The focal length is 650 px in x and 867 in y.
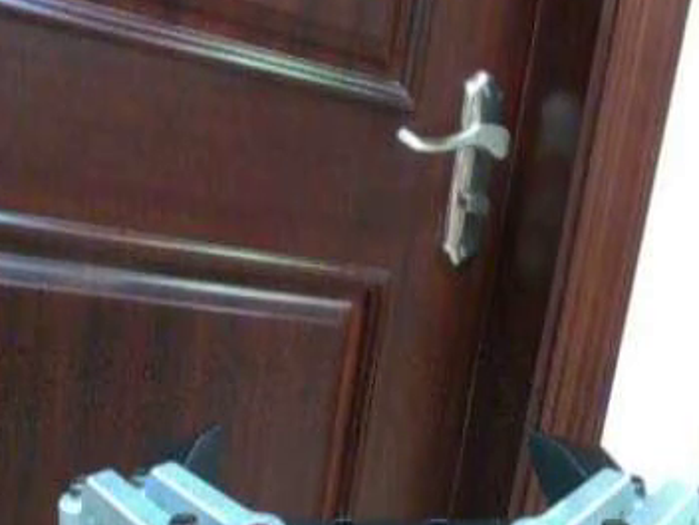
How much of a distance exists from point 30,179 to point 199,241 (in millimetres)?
147

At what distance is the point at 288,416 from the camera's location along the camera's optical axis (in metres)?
0.661

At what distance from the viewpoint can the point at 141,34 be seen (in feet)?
1.781

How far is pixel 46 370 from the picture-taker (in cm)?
57.3

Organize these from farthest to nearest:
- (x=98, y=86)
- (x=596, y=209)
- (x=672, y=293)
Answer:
(x=672, y=293), (x=596, y=209), (x=98, y=86)

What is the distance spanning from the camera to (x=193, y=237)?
1.940 feet

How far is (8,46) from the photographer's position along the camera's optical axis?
1.679 ft

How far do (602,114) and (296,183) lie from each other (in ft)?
0.937

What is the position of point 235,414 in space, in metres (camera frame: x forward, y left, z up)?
(0.640, 0.112, -0.112)

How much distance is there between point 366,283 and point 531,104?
0.716ft

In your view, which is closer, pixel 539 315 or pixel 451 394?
pixel 539 315

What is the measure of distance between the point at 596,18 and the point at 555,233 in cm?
15.4

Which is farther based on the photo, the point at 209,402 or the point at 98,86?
the point at 209,402

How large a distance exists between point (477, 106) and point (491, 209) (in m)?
0.084

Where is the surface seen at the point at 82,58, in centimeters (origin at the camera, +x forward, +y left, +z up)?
(53.1, 22.3, 12.8)

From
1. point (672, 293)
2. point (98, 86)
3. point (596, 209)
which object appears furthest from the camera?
point (672, 293)

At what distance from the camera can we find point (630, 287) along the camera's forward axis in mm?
609

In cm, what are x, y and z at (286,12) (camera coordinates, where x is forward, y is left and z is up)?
(58.1, 5.7, 17.1)

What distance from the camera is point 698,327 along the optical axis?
2.254 ft

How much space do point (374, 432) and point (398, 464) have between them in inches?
1.74

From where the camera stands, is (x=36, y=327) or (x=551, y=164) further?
(x=551, y=164)

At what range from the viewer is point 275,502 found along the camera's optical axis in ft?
2.216

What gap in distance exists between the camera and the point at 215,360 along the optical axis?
622mm
